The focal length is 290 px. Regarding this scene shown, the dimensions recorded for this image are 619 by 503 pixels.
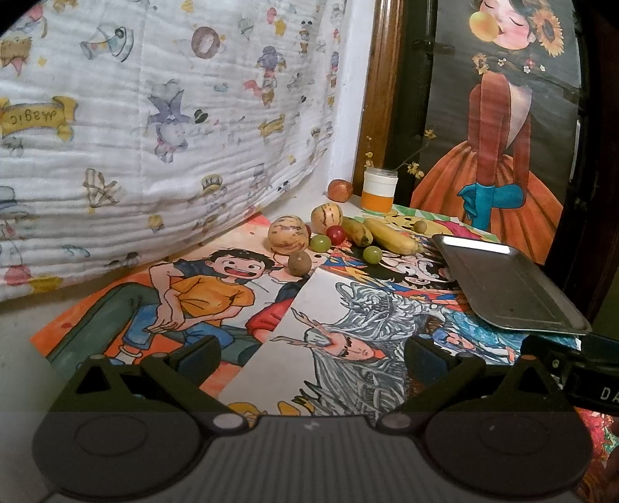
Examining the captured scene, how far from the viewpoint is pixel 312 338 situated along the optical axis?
219 mm

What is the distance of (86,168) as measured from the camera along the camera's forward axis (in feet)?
0.483

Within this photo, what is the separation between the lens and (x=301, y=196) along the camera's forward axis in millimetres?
630

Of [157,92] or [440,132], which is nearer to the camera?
[157,92]

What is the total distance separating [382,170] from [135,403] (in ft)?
2.248

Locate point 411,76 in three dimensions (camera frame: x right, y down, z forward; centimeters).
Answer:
(33.9, -65.0, 77.4)

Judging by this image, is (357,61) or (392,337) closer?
(392,337)

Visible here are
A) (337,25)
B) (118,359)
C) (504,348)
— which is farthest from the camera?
(337,25)

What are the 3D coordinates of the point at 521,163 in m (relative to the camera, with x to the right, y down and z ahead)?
(0.729, -0.362, 0.752)

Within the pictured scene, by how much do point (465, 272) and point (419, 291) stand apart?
128mm

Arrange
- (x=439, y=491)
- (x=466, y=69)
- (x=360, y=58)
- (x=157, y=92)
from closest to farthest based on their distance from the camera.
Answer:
(x=439, y=491), (x=157, y=92), (x=360, y=58), (x=466, y=69)

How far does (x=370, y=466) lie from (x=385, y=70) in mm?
834

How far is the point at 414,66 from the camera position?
2.484ft

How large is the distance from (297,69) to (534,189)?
2.983 feet

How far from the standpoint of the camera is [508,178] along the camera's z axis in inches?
31.10

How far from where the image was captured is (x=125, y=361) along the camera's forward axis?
0.156m

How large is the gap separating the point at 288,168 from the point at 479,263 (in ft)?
1.219

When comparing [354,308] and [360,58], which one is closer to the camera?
[354,308]

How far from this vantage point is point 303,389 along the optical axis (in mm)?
165

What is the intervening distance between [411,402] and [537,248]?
3.695 feet

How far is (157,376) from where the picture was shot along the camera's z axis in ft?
0.243

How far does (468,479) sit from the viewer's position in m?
0.036

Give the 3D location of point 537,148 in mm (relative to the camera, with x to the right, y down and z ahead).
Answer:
(789, -417, 708)
